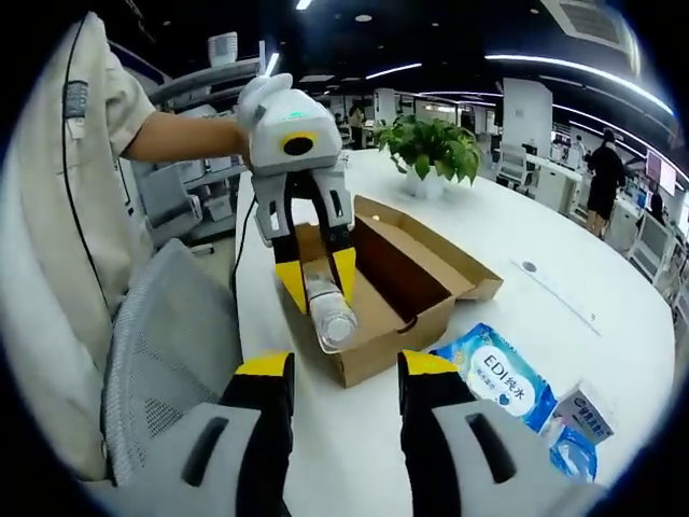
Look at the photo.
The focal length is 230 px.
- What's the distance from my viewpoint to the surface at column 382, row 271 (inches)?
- Looks like 15.4 inches.
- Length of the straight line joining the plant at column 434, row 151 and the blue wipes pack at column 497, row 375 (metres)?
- I'd say 0.634 metres.
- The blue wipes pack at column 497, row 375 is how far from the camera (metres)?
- I'd say 0.195 metres.
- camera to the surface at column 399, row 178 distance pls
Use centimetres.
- Approximately 98.4 centimetres.
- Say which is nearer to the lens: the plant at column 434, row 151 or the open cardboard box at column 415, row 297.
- It looks like the open cardboard box is nearer.
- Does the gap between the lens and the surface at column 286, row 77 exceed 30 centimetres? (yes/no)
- No.
